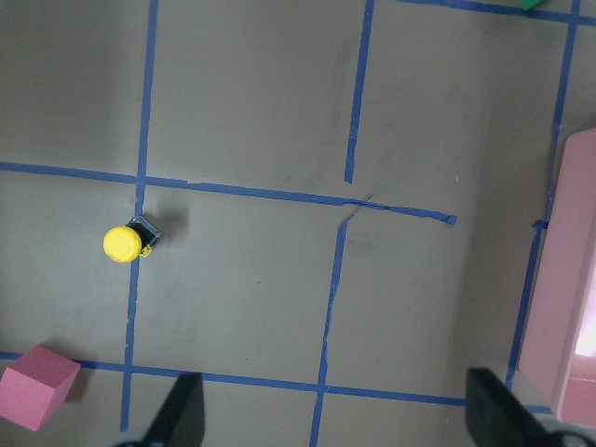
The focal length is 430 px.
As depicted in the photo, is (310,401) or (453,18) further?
(310,401)

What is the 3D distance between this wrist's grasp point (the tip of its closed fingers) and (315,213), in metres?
0.367

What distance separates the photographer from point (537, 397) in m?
0.556

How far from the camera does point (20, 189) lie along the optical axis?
1.688 ft

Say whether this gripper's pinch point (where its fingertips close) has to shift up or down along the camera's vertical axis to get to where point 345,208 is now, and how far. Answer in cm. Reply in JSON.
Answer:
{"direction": "up", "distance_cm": 7.8}

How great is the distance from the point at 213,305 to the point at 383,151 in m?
0.278

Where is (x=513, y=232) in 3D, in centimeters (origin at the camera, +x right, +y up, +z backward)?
(26.1, -0.9, -52.6)

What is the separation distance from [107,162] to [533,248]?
523 millimetres

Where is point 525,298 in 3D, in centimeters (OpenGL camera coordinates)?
(28.2, -9.1, -53.7)

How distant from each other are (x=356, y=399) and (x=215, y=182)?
32.6 centimetres

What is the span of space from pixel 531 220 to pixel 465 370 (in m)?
0.204

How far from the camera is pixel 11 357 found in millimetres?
542

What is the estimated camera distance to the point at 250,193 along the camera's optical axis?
51.6 cm

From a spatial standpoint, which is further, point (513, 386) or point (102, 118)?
point (513, 386)

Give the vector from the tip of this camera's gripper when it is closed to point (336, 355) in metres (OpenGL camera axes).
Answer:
(0.035, -0.106, -0.383)

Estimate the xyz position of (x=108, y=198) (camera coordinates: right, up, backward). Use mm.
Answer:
(-228, 31, -516)

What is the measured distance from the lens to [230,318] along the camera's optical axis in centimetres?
53.6

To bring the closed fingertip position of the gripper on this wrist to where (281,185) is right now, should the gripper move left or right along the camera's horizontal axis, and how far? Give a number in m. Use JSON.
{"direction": "left", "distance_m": 0.033}

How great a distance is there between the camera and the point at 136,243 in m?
0.445

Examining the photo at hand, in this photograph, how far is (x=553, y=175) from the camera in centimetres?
51.6

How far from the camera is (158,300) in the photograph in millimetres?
533

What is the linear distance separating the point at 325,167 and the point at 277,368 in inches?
10.17

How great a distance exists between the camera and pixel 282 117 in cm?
50.5

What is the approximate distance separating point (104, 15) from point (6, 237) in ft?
0.946
